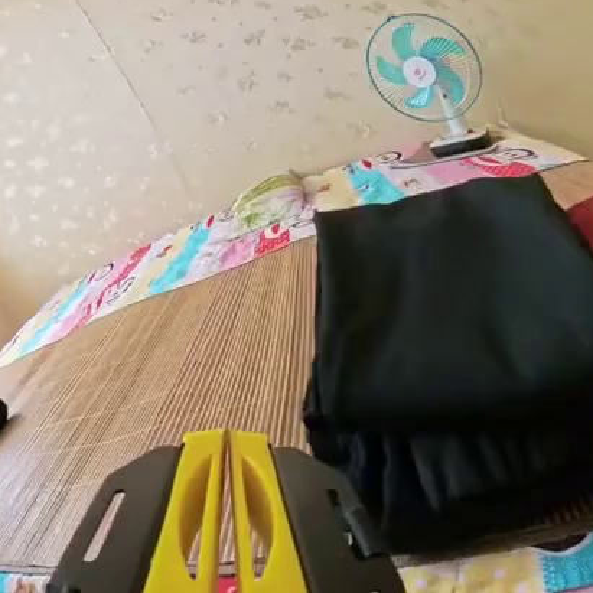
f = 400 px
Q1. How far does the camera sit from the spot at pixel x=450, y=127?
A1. Approx. 1.50 m.

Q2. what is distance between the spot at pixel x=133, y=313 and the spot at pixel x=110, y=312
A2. Approx. 0.19 m.

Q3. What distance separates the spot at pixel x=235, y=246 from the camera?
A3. Approx. 1.32 m.

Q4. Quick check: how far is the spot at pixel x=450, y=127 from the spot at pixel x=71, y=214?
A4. Approx. 1.77 m.

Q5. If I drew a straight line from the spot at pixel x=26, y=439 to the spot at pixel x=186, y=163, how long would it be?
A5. Approx. 1.45 m.

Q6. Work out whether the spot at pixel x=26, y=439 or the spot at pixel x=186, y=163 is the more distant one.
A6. The spot at pixel x=186, y=163.

